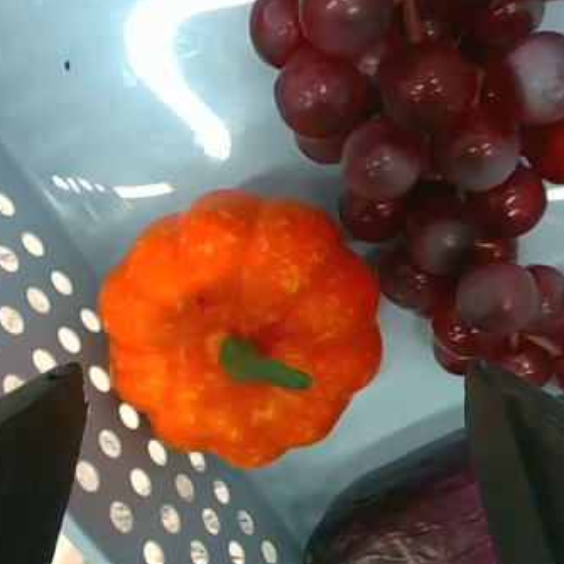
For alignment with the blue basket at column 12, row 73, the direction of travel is left.
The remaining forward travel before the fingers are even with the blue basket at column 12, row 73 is 109 mm.
